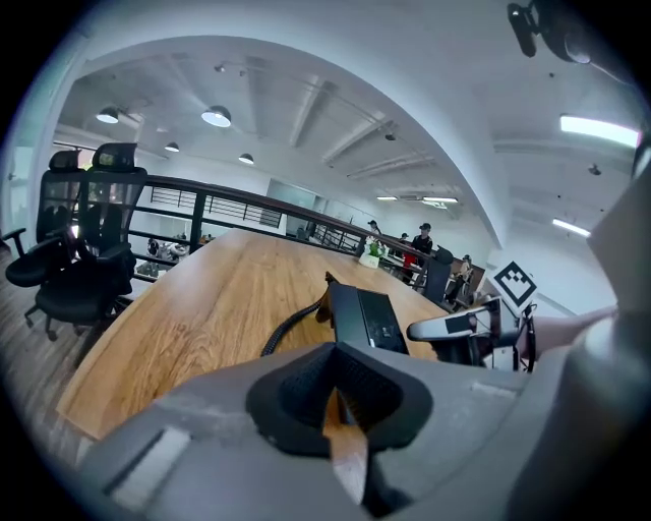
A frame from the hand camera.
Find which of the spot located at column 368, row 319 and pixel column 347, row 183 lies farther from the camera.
pixel column 347, row 183

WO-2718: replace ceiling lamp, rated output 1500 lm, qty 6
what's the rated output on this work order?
1500 lm

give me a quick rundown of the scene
It's a fisheye view of a white open office with a wood-topped table in front of a dark railing. A black device with a cable sits on the table near the gripper, and black mesh chairs are off to the left. A few people are in the background under the ceiling lights.

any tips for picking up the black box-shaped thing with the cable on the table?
Grip it by its sides and leave some slack so the attached cable doesn't get pulled.

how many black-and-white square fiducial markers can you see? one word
One

